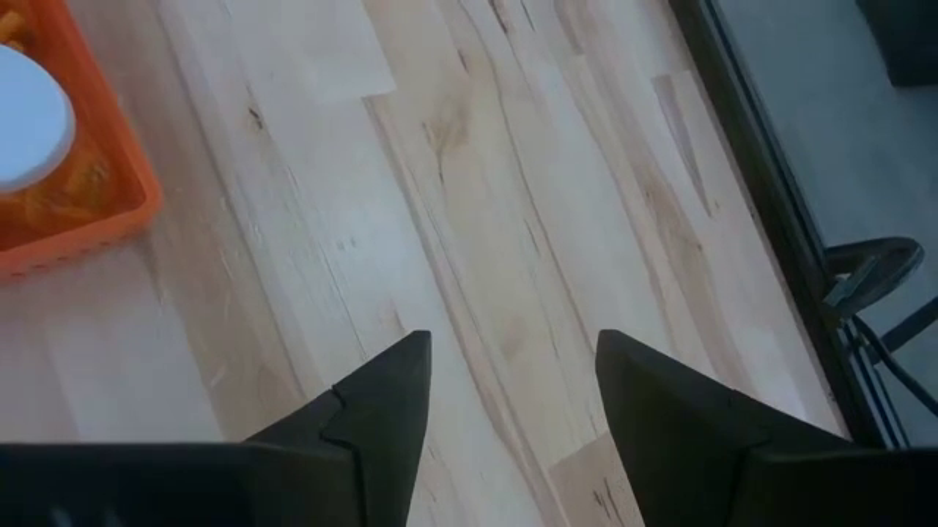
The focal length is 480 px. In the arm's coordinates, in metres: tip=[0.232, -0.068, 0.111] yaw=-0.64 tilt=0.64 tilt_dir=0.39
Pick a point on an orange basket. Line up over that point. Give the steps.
Orange basket: at (79, 211)
Where the gripper would land: (396, 349)
Offset right in the image ≈ -0.114 m
Offset up in the image ≈ 0.042 m
Image right, in the arm's axes = (cos(yaw), sin(yaw)) = (cos(-0.64), sin(-0.64)) = (0.802, -0.597)
Image up, in the arm's axes = (-sin(yaw), cos(yaw)) = (0.597, 0.802)
Move = offset right * image right + offset up * image up = -0.114 * (0.802, -0.597) + 0.042 * (0.597, 0.802) = (-0.066, 0.102) m
New position = tip + move = (0.232, -0.068) + (-0.066, 0.102) = (0.166, 0.034) m
Length of the move = sqrt((-0.066)^2 + 0.102^2) = 0.121 m
Lined up already (within 0.02 m)? 0.121 >= 0.02, so no
